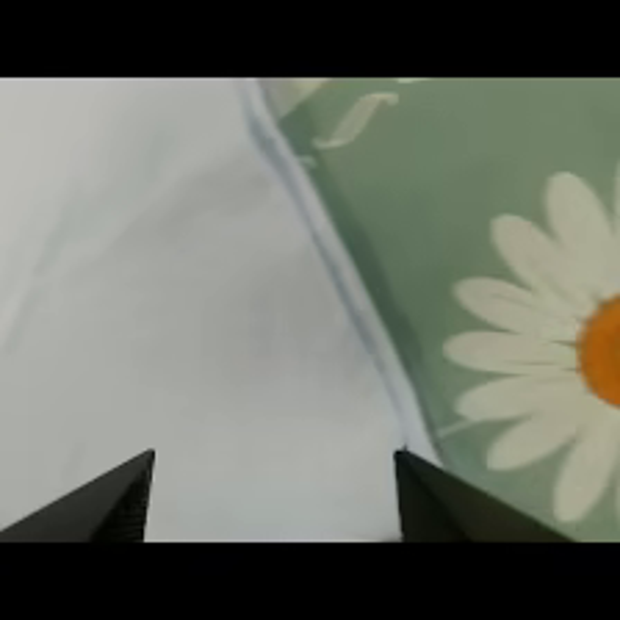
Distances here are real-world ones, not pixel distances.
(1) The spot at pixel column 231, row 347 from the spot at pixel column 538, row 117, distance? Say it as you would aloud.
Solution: Fifteen centimetres
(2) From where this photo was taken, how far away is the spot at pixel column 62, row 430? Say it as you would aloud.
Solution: Thirty-seven centimetres
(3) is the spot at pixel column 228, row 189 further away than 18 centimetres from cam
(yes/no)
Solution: Yes
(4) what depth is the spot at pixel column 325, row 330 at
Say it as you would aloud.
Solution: Twenty-six centimetres
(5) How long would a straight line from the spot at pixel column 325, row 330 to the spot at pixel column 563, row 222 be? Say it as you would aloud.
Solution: Ten centimetres
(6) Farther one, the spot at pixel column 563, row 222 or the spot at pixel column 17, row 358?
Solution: The spot at pixel column 17, row 358
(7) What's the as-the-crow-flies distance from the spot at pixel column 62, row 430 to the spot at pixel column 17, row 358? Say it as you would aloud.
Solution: Five centimetres
